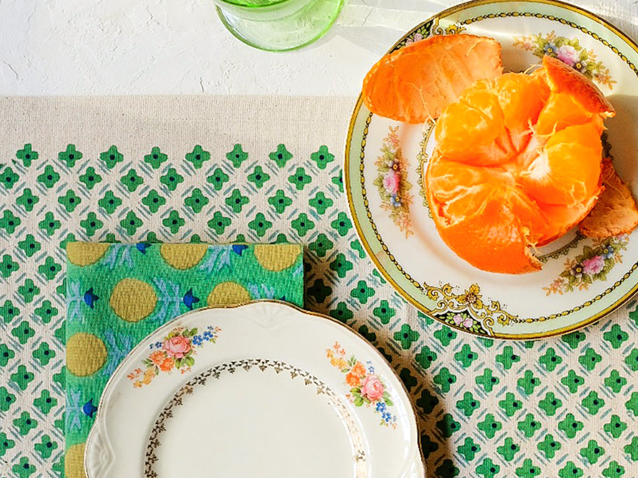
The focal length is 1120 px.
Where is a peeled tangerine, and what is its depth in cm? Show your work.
Position in the image: (516, 165)
Opposite edges: (461, 256), (573, 68)
Apparent span = √((573 − 461)² + (256 − 68)²) = 219 px
Real span ≈ 9.3 cm
Distance from the camera = focal length × real span / apparent span = 1120 × 9.3 / 219 = 47.6 cm
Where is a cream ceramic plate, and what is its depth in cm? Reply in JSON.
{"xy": [563, 260], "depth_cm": 50.7}
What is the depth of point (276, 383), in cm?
51.3
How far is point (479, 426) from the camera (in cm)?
52.1
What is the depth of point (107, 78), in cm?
52.9
